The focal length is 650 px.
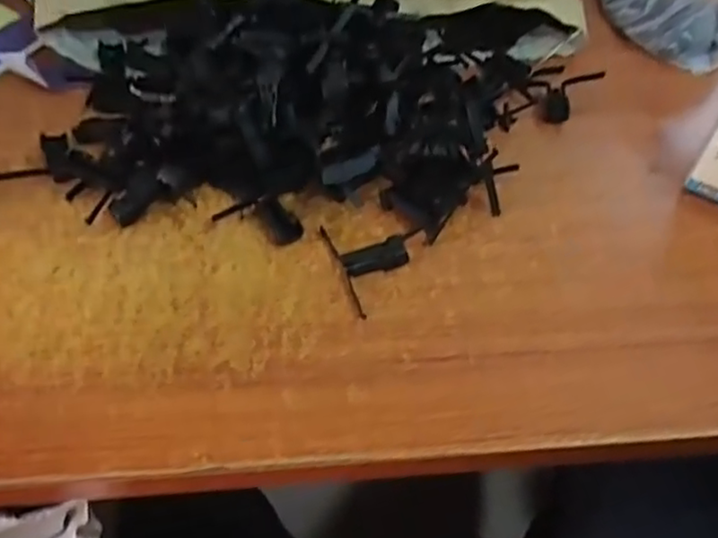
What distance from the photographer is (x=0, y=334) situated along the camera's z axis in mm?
421

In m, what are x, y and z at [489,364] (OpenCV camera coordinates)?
(0.084, 0.061, 0.414)

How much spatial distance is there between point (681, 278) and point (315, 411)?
10.75 inches

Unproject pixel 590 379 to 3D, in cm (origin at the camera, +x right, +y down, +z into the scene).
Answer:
(14.6, 7.0, 40.7)

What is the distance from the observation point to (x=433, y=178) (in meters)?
0.479

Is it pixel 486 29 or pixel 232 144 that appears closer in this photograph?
pixel 232 144

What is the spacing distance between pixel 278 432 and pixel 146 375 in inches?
3.70

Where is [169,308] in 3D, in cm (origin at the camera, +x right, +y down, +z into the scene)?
(-12.9, 2.6, 43.8)

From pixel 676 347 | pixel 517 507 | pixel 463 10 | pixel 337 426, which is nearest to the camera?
pixel 337 426

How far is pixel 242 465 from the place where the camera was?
370 mm

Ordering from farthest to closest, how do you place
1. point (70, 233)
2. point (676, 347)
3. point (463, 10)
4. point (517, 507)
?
1. point (517, 507)
2. point (463, 10)
3. point (70, 233)
4. point (676, 347)

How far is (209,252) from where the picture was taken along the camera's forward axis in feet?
1.539

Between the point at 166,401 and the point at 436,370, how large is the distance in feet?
0.554

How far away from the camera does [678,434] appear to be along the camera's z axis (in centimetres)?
37.7

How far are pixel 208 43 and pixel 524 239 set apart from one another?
30.5 cm

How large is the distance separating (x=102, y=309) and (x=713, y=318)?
414 mm

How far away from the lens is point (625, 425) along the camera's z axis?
391mm

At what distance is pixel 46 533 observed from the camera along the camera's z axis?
1.514ft

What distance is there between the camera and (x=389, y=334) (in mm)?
429

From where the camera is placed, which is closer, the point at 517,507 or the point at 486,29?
the point at 486,29

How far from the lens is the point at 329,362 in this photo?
1.359ft

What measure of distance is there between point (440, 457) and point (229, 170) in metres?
0.281

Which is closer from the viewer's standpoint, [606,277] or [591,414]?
[591,414]
